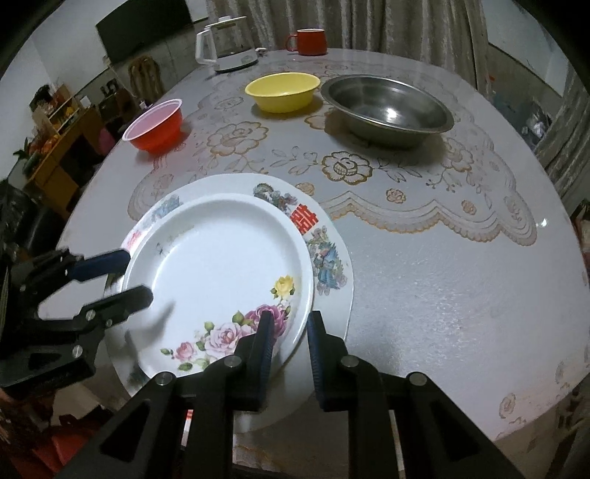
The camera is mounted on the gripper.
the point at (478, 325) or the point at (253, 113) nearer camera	point at (478, 325)
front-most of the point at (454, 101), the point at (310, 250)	point at (310, 250)
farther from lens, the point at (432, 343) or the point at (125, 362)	point at (432, 343)
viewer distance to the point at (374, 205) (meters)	0.198
